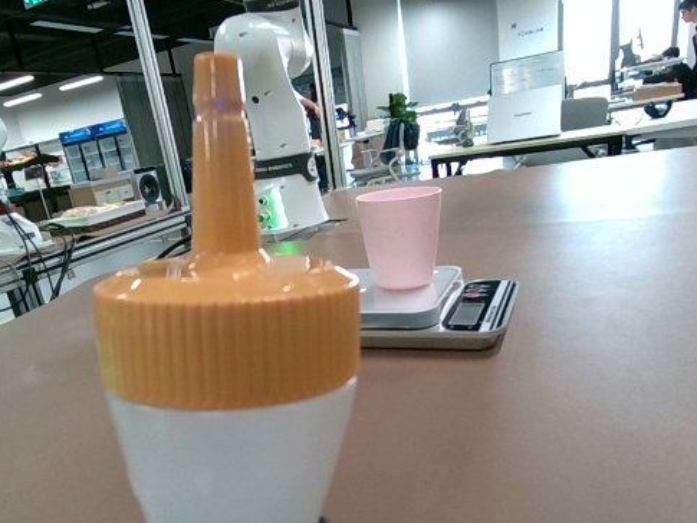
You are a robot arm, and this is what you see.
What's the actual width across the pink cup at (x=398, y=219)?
6.4 centimetres
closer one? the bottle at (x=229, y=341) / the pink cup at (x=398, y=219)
the bottle
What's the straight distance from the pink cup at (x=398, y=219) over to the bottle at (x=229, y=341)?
41.7 centimetres
